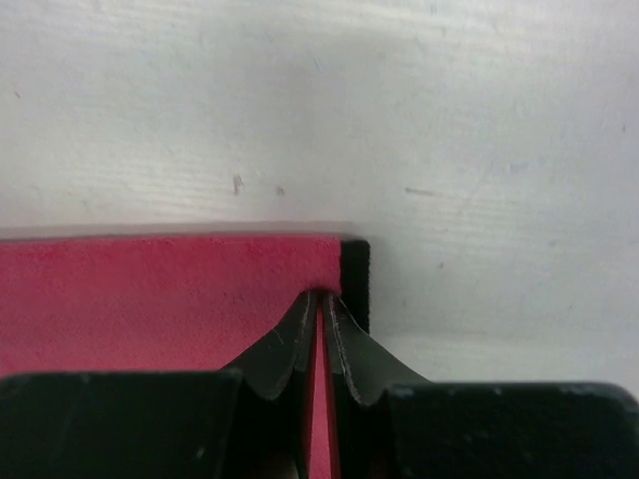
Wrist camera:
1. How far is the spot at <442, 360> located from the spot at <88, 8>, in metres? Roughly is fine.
Around 0.18 m, point to point.
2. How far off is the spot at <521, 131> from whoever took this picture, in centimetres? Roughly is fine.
I'd estimate 14 cm.
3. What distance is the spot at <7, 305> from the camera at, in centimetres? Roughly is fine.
It's about 17 cm away.
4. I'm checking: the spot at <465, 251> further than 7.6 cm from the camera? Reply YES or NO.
YES
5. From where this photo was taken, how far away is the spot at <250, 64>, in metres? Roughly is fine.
Approximately 0.14 m.
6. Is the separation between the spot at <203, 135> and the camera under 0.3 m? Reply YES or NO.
YES
